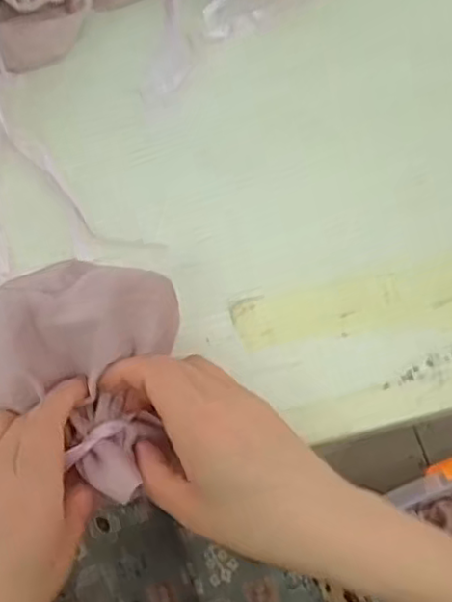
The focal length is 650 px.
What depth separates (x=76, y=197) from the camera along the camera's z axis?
412 millimetres

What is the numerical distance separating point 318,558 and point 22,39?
35.5 centimetres

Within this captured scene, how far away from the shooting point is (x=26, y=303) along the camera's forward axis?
0.312 m

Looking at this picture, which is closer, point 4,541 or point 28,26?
point 4,541

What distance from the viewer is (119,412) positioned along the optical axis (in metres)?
0.338

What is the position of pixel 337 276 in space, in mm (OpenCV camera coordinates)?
(67, -12, 416)

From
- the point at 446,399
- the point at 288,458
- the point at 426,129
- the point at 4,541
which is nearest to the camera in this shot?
the point at 4,541

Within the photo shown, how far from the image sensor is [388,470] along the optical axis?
112.7 cm

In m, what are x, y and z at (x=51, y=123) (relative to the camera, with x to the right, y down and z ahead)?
(-0.113, -0.112, 0.432)

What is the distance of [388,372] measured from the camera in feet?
1.301

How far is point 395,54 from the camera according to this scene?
0.481m

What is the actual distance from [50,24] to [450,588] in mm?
395

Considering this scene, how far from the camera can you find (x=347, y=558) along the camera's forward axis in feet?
0.931

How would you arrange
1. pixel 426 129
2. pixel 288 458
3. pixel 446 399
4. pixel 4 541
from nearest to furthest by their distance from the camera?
pixel 4 541
pixel 288 458
pixel 446 399
pixel 426 129

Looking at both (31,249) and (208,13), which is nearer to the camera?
(31,249)

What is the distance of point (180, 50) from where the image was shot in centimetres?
46.9

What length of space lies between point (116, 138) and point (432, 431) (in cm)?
91.1

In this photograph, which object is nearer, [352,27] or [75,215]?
[75,215]

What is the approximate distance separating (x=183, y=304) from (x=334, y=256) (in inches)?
3.88

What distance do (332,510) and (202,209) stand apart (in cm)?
20.4

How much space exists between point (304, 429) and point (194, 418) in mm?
106

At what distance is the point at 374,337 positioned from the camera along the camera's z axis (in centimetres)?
40.3

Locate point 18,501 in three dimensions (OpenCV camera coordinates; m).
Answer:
(-0.094, 0.091, 0.277)
